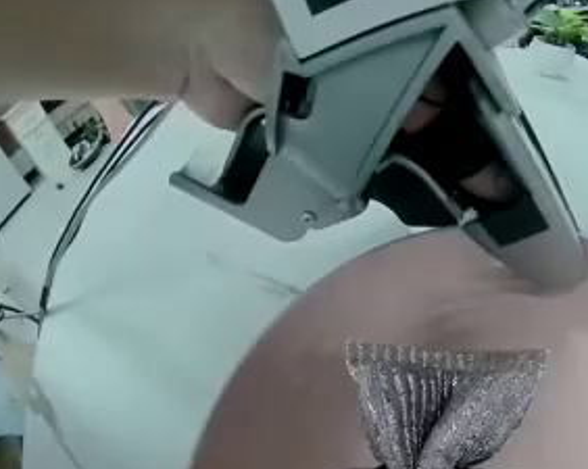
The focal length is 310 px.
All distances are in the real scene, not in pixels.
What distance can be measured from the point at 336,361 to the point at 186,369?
0.278ft

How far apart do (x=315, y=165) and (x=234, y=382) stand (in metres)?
0.077

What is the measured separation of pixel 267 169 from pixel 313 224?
2.8 cm

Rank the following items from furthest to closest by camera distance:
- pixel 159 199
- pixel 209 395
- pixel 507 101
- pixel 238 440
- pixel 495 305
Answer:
pixel 159 199, pixel 209 395, pixel 495 305, pixel 238 440, pixel 507 101

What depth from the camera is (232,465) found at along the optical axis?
0.096 metres

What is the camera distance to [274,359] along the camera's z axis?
4.54 inches

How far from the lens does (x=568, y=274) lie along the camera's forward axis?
0.311 ft

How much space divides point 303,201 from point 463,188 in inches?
2.40

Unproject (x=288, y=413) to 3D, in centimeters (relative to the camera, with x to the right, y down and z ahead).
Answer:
(-0.6, 6.7, 11.1)

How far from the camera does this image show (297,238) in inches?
5.55

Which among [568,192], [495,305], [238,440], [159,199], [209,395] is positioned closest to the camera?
[238,440]

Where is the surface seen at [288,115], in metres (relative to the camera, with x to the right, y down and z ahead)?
(-0.002, -0.029, 0.082)

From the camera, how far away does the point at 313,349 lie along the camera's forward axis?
0.121 meters

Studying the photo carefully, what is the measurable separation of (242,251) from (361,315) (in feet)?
0.334

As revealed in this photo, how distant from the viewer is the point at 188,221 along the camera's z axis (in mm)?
244

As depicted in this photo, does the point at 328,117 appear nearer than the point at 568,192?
Yes

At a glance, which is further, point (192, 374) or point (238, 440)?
point (192, 374)

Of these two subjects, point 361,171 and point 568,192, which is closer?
point 361,171

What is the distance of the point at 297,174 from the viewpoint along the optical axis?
0.121 m

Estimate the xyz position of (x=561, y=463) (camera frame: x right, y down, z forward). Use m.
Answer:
(0.100, 0.090, 0.070)

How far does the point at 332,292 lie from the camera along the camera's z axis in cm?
12.6

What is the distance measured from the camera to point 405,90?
0.219 ft

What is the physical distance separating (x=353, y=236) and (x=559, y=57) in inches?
14.98
